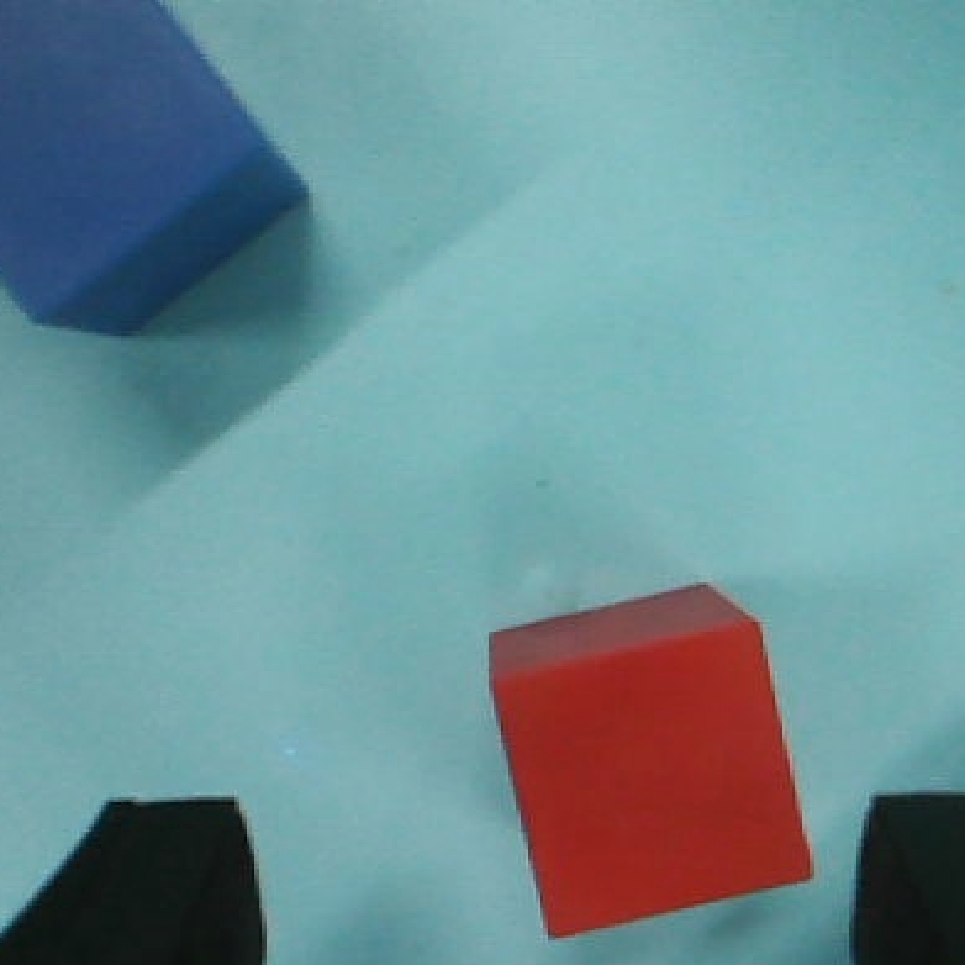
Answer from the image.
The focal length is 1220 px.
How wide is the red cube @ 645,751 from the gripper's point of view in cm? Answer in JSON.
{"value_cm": 3.6}
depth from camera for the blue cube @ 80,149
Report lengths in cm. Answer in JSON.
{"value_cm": 14.6}
